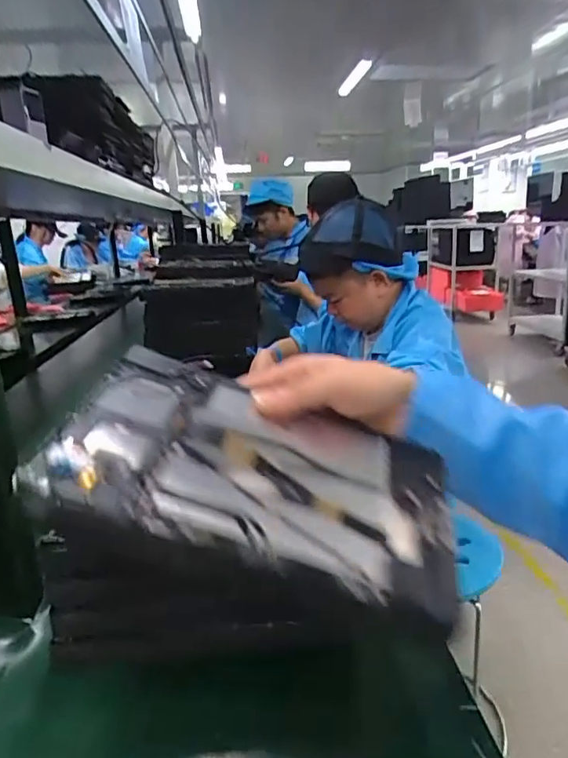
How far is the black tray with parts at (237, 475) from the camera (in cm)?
33.8
